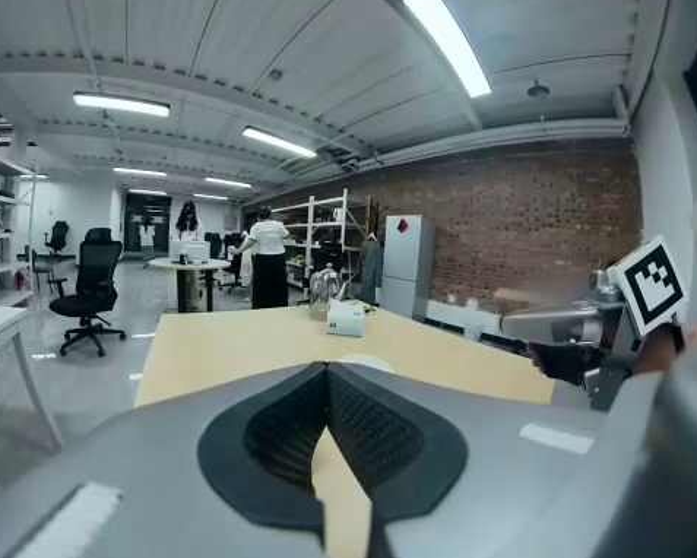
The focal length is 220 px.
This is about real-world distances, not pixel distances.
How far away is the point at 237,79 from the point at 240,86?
132 mm

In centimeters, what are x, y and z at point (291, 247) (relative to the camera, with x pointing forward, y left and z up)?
(498.7, 132.6, 73.1)

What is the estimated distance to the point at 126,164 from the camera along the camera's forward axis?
119.40 inches

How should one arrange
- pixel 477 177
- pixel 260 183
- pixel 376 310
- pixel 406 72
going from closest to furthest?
pixel 376 310 → pixel 406 72 → pixel 477 177 → pixel 260 183

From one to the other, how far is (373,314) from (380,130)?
3.08 m

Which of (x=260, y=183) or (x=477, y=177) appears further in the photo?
(x=260, y=183)

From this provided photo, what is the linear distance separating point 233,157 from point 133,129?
191.1cm

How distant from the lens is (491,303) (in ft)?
8.74

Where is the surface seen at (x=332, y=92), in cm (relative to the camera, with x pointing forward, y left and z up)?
(205.4, 13.7, 216.2)

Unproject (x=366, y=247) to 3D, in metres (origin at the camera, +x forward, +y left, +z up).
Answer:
(3.302, -0.269, 0.471)

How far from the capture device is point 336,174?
4.26 metres

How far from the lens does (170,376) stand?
38.8 cm

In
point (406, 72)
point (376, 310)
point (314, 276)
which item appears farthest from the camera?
point (406, 72)

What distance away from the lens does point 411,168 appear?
3.26m

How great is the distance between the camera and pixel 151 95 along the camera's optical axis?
5.057ft

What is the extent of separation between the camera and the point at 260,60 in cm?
144.8

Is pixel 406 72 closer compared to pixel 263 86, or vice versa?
pixel 406 72

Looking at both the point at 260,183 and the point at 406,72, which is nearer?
the point at 406,72

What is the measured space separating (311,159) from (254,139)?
3.710ft

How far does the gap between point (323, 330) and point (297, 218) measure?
15.079ft

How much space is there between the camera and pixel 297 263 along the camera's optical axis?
4.42m

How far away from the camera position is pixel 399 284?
114.58 inches

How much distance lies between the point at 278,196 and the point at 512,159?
5.19 m
